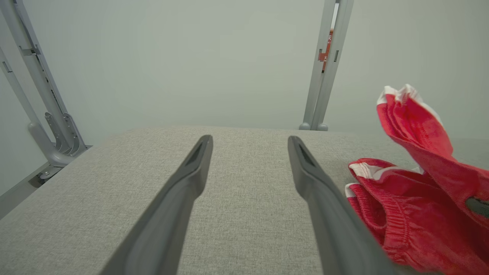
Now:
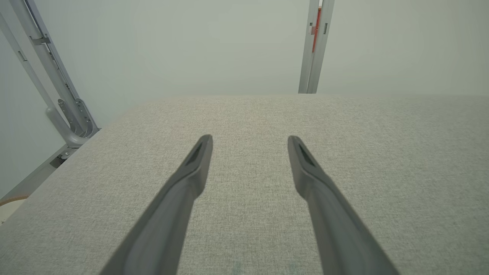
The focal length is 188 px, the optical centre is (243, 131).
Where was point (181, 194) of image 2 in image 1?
on the gripper
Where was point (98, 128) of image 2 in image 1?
[86, 145]
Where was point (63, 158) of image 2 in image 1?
[42, 178]
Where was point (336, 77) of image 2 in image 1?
[345, 108]
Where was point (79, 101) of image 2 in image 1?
[67, 115]
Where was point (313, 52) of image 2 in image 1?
[321, 80]
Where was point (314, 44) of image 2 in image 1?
[323, 72]
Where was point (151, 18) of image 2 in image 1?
[147, 35]
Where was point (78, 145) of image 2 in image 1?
[61, 164]
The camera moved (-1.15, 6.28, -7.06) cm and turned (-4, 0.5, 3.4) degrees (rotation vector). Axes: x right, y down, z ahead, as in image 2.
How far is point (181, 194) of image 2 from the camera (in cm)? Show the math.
Same point in image 1: it moves with the camera, so can't triangulate
Estimated depth ≈ 6.8 cm
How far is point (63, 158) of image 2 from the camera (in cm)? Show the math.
Same point in image 1: (42, 178)
Lens distortion: too large to triangulate
Estimated depth ≈ 77.2 cm
